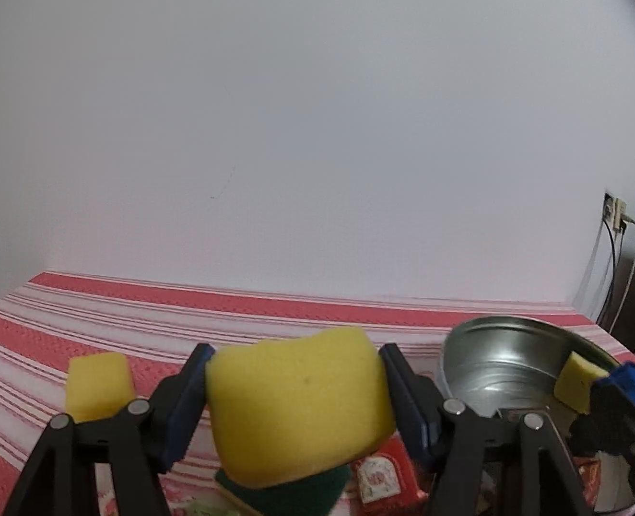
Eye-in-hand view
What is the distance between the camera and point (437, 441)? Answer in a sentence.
The distance between the camera and point (437, 441) comes out to 6.8 cm.
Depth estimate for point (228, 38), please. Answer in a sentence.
Point (228, 38) lies at roughly 31.3 cm from the camera.
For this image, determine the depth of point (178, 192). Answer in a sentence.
The camera is separated from point (178, 192) by 38.4 cm.
